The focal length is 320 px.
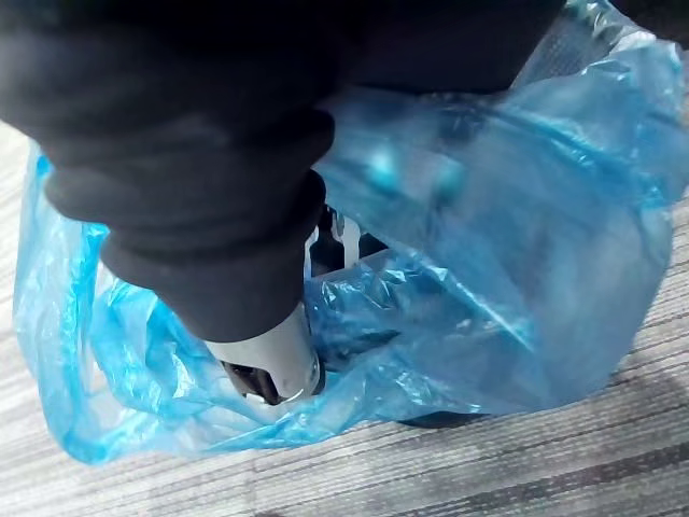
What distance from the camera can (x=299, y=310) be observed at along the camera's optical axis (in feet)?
0.299

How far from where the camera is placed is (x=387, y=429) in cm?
33.0

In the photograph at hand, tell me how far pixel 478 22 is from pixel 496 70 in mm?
18

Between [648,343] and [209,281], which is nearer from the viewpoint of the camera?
[209,281]

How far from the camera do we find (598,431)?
0.266 metres

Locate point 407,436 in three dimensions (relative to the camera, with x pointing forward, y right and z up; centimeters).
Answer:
(31.8, 6.7, -16.4)

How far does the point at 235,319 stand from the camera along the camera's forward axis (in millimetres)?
81

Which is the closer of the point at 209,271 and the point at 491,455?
the point at 209,271

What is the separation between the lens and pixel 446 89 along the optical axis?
0.103 meters

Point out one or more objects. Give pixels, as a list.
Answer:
- crumpled bag (517,247)

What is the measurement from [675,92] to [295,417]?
0.190 metres

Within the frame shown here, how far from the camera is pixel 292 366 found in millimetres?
102

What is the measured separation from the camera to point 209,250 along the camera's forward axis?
0.064m

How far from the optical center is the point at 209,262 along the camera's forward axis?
6.6cm

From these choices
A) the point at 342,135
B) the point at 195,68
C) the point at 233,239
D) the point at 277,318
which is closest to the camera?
the point at 195,68

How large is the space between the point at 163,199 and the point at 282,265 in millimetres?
28

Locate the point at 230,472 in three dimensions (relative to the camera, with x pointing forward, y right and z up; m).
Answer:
(0.374, -0.126, -0.235)

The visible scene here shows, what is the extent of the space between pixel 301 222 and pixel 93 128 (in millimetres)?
37
